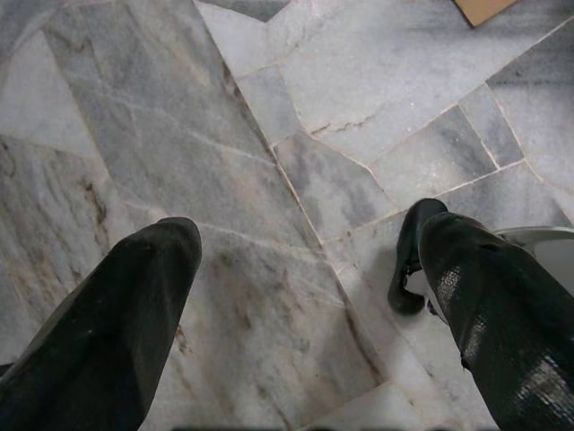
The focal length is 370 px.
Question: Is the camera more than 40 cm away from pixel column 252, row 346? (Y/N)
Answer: Y

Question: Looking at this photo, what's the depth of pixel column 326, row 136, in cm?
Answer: about 63.7 cm

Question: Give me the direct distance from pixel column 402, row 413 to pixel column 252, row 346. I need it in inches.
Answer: about 11.2 in

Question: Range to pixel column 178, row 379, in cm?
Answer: about 70.1 cm

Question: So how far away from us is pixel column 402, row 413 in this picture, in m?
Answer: about 0.619 m

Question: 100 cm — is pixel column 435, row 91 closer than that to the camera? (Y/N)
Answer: Y

